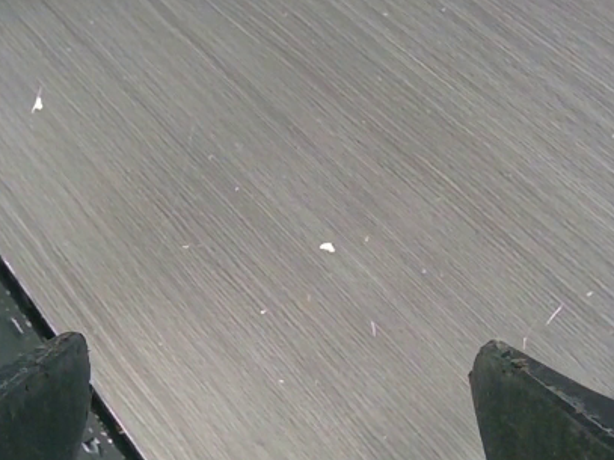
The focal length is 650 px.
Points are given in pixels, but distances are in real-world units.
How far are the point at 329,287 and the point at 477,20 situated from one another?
0.222 metres

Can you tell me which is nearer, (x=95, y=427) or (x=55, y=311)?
(x=95, y=427)

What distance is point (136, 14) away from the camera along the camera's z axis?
21.66 inches

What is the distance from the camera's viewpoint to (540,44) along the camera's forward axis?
46.6cm

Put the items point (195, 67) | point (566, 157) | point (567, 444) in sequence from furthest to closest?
point (195, 67) → point (566, 157) → point (567, 444)

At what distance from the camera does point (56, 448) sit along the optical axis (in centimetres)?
12.4

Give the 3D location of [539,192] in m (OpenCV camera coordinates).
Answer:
(0.153, -0.024, 0.435)

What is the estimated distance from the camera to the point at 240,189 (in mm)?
481

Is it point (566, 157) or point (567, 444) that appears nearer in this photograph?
point (567, 444)

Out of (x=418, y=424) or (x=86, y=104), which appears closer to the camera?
(x=418, y=424)

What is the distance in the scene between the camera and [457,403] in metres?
0.405

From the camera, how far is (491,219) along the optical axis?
43.6cm

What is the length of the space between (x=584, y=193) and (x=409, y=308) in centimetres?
13.5

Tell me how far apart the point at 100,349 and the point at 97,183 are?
13.1 cm

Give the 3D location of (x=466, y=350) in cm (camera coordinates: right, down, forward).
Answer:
(10.2, 7.7, 41.3)

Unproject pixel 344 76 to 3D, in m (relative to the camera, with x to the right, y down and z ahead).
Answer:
(0.028, -0.113, 0.491)

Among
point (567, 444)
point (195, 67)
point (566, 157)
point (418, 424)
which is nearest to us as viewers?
point (567, 444)

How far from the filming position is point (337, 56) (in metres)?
0.498

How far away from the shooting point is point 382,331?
428 millimetres

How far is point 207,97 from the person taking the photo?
0.511 metres

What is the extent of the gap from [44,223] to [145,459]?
0.661 ft

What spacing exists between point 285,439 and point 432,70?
0.912ft

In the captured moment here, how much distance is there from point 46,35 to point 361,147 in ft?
0.980
